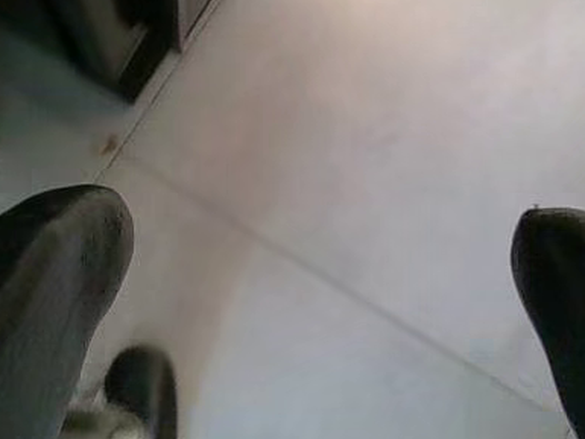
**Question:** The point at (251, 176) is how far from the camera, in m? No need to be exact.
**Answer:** About 0.65 m.

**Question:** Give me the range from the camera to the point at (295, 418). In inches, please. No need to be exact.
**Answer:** I'd estimate 25 in.

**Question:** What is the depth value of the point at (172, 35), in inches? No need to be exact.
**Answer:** About 24 in.

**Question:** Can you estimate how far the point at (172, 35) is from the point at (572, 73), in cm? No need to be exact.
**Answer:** It's about 46 cm.

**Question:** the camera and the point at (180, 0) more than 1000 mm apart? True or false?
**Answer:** false

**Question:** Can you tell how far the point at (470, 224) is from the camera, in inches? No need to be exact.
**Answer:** Approximately 27 in.

